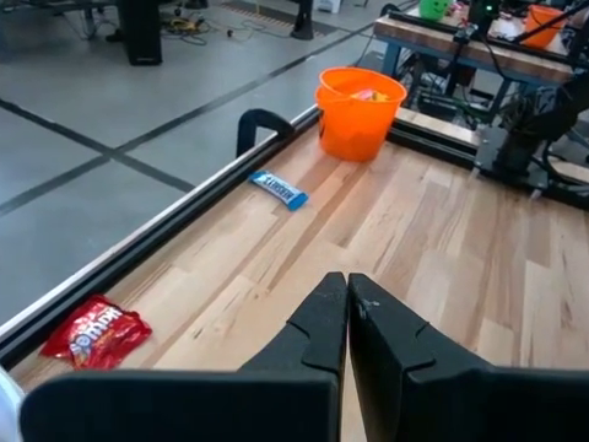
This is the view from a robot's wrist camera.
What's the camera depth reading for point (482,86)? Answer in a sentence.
The image puts point (482,86) at a depth of 321.0 centimetres.
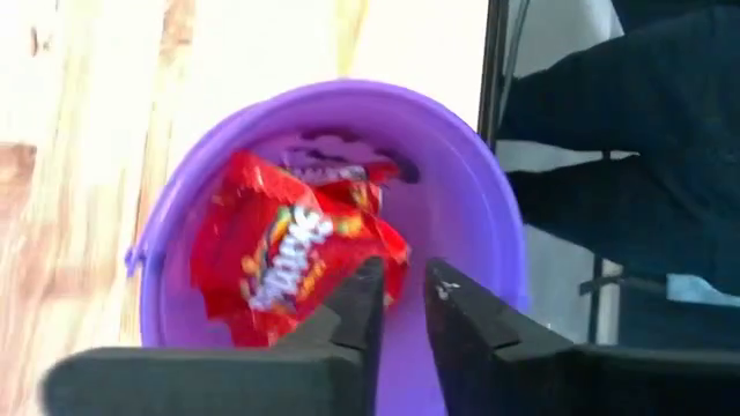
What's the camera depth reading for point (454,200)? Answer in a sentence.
The image puts point (454,200) at a depth of 18.6 centimetres.
